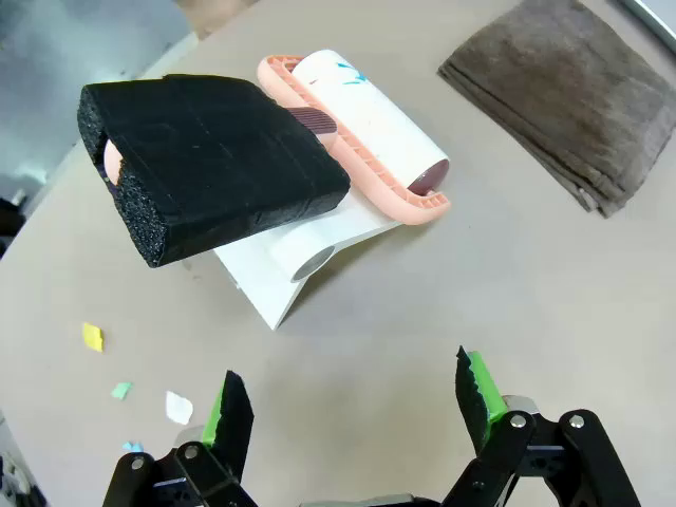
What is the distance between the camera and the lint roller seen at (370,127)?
189 millimeters
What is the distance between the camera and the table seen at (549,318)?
227 millimeters
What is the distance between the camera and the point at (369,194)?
181 millimeters
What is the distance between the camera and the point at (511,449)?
80 millimeters
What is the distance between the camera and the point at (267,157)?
129 millimeters
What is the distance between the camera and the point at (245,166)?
120 millimeters
